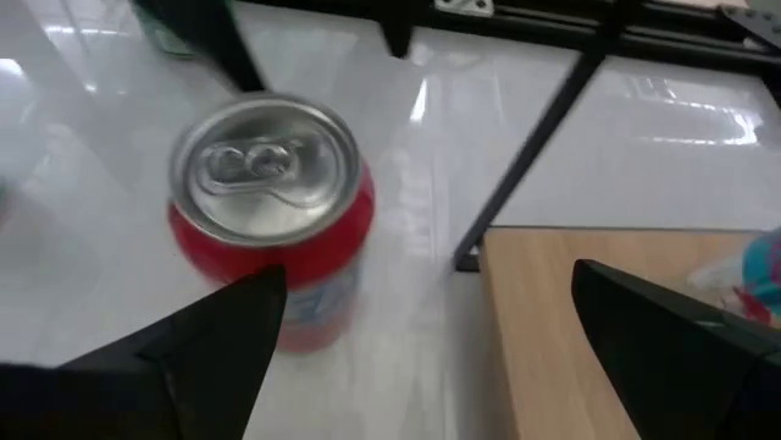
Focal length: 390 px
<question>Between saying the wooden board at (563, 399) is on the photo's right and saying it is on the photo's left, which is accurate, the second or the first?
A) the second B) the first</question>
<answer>B</answer>
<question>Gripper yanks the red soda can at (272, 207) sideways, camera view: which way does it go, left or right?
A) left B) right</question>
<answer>B</answer>
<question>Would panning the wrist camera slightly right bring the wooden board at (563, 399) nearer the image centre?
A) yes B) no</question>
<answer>A</answer>
